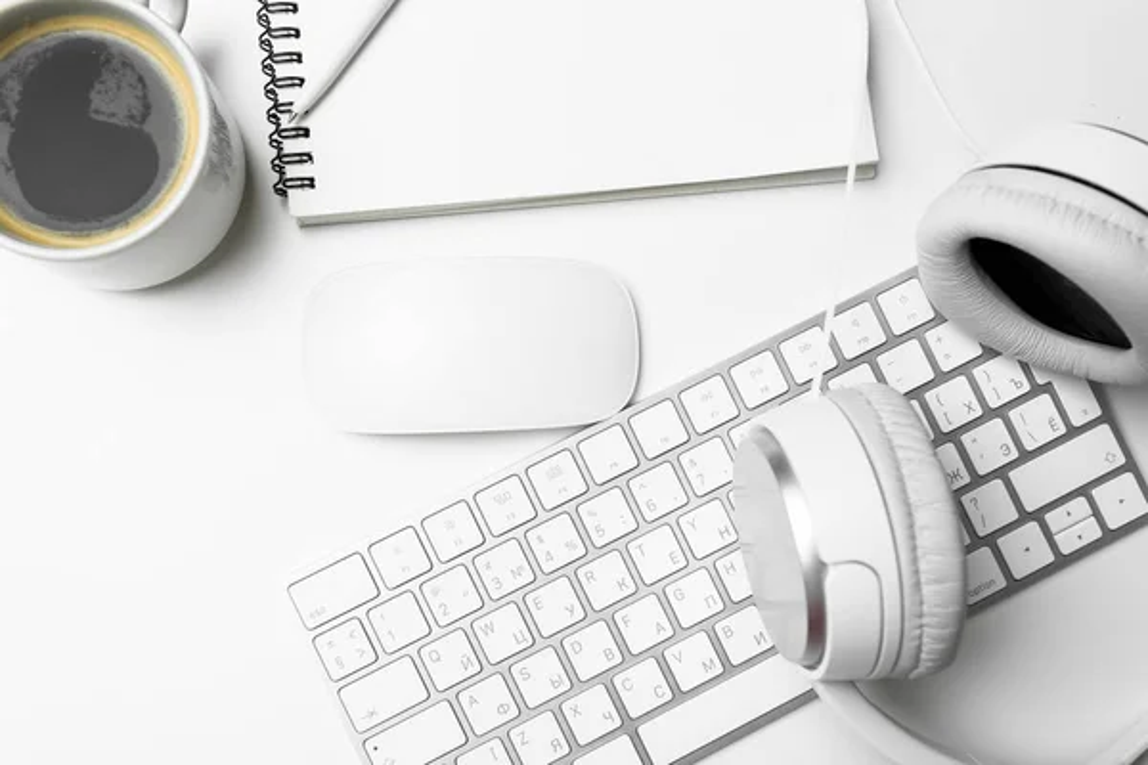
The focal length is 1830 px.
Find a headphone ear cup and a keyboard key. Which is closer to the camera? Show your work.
Headphone ear cup: pixel (915, 526), depth ~ 54.7 cm
Keyboard key: pixel (1066, 467), depth ~ 61.5 cm
Depths: 54.7 < 61.5
Closer to the camera: headphone ear cup
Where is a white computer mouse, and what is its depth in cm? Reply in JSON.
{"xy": [469, 347], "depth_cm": 60.3}
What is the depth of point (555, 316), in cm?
60.9
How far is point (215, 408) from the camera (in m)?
0.63
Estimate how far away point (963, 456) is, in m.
0.61
